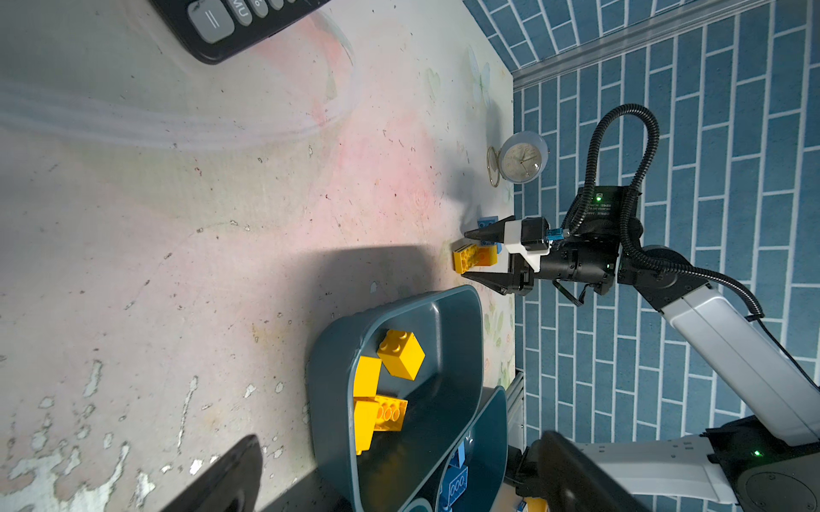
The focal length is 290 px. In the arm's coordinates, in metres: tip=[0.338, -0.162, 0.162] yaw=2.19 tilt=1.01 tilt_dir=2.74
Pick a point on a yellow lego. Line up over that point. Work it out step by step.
Yellow lego: at (399, 353)
Spot straight below the gripper: (204, 363)
Gap right in the image ≈ 0.164 m
Gap up in the image ≈ -0.023 m (measured in the arm's xy plane; from this camera angle, the point appears above the landing spot)
Image right, in the arm's axes = (cos(yaw), sin(yaw)) = (cos(2.19), sin(2.19)) = (-0.580, 0.814)
Image up, in the arm's axes = (-sin(yaw), cos(yaw)) = (-0.814, -0.580)
Move = gap right × image right + gap up × image up = 0.164 × (-0.580, 0.814) + (-0.023) × (-0.814, -0.580) = (-0.076, 0.147) m
Goal = tip + move = (0.338, -0.162) + (-0.076, 0.147) = (0.262, -0.015) m
Length of the move = √((-0.076)² + 0.147²) = 0.165 m
Lined up before moving (within 0.02 m)? 0.165 ≥ 0.02, so no
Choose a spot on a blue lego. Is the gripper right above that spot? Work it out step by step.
Blue lego: at (454, 486)
Spot straight below the gripper: (204, 363)
Gap right in the image ≈ 0.321 m
Gap up in the image ≈ -0.245 m
Image right, in the arm's axes = (cos(yaw), sin(yaw)) = (cos(2.19), sin(2.19)) = (-0.580, 0.814)
Image up, in the arm's axes = (-sin(yaw), cos(yaw)) = (-0.814, -0.580)
Move = gap right × image right + gap up × image up = 0.321 × (-0.580, 0.814) + (-0.245) × (-0.814, -0.580) = (0.013, 0.403) m
Goal = tip + move = (0.338, -0.162) + (0.013, 0.403) = (0.351, 0.241) m
Length of the move = √(0.013² + 0.403²) = 0.403 m
Lined up (within 0.02 m)? 0.403 ≥ 0.02, so no
